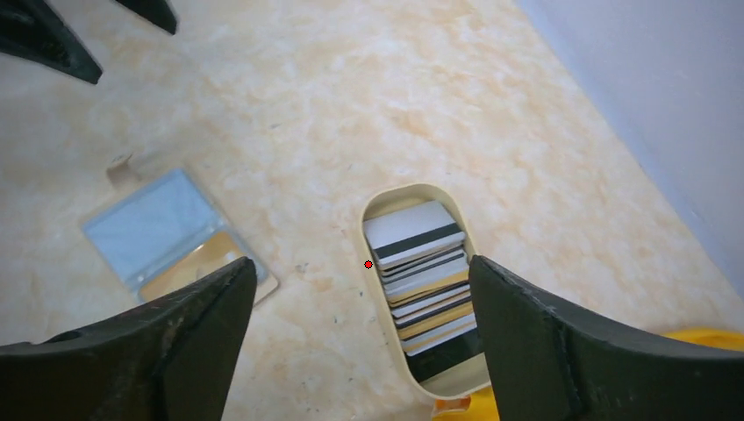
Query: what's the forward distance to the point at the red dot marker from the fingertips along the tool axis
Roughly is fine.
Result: Around 105 millimeters.
